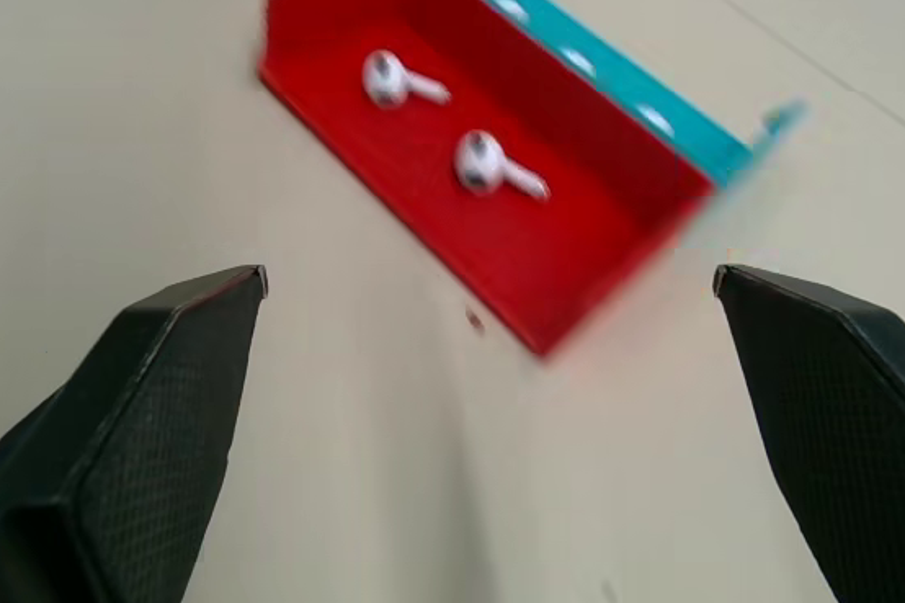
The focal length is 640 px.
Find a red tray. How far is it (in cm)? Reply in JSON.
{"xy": [539, 262], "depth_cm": 22.1}
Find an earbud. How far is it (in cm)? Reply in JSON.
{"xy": [387, 79], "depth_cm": 24.4}
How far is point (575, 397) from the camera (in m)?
0.192
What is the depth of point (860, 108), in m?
0.346
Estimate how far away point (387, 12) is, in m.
0.271
